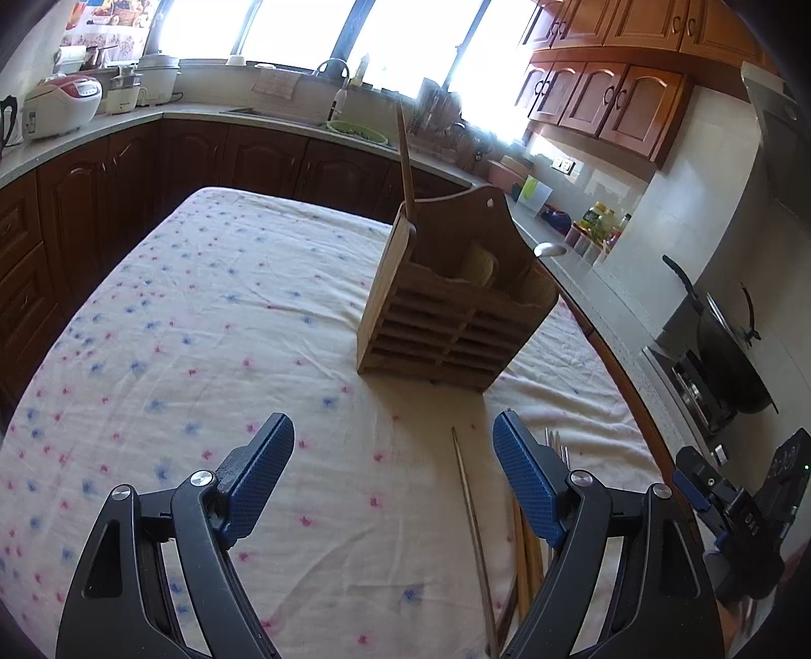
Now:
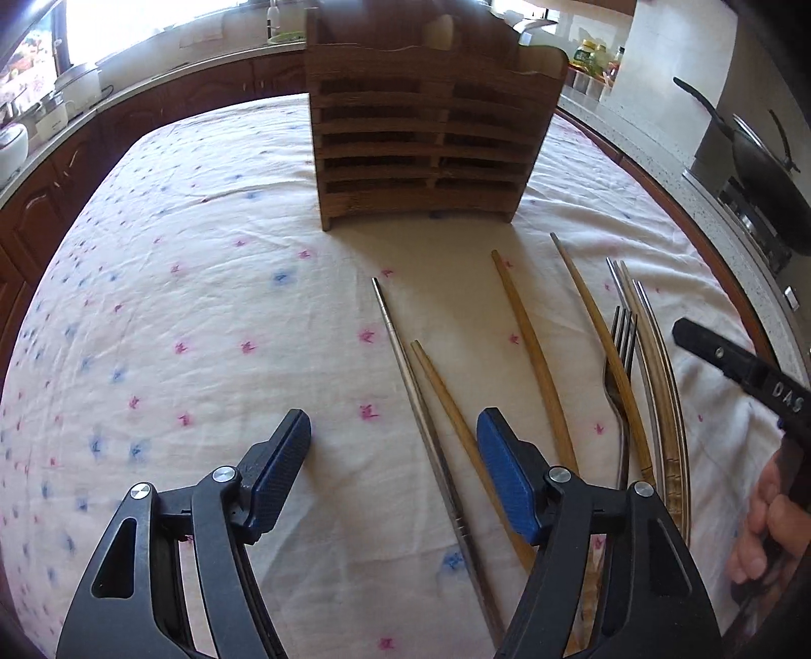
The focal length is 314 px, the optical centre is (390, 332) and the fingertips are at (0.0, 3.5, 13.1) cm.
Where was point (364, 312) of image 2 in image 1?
[378, 441]
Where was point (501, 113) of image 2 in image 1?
[499, 329]
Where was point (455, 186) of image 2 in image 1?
[453, 367]
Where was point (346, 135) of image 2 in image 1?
[399, 324]
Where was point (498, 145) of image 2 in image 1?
[490, 347]
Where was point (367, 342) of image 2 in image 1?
[378, 461]
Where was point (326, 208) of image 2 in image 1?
[366, 360]
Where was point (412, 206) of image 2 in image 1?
[421, 373]
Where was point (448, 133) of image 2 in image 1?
[461, 337]
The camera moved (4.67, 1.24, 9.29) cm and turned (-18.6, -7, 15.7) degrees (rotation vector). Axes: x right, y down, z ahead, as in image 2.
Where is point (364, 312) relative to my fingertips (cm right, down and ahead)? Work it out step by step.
Match in image 1: (378, 441)
Lens distortion: small
Corrected for the turn = (378, 441) rotated by (18.6, 7, -15.7) degrees = (431, 331)
Shift in x = 431 - 364 = 67 px
Pixels from centre = 431 - 390 = 41 px
Depth = (focal length * move right - pixels from centre * move ahead) / shift = (314 * 4.67 - 41 * 9.29) / 67 = (1466.38 - 380.89) / 67 = 1085.49 / 67 = 16.2 cm
Right of the camera = (x - centre x) * depth / focal length = (364 - 390) * 16.2 / 314 = -1.3 cm
Down from the camera = (y - centre y) * depth / focal length = (312 - 332) * 16.2 / 314 = -1.0 cm
From the fingertips = (right, down, depth) - fingertips = (-1.3, -1.0, 16.2) - (0.0, 3.5, 13.1) = (-1.3, -4.5, 3.1) cm
Between the fingers? no
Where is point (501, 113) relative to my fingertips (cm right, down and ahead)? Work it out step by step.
Match in image 1: (499, 329)
Lens distortion: too large to triangulate
Depth by eye: about 14.0 cm
Right of the camera: about 6.4 cm
Down from the camera: about -12.6 cm
From the fingertips = (right, down, depth) - fingertips = (6.4, -12.6, 14.0) - (0.0, 3.5, 13.1) = (6.4, -16.1, 0.9) cm
Between the fingers? no
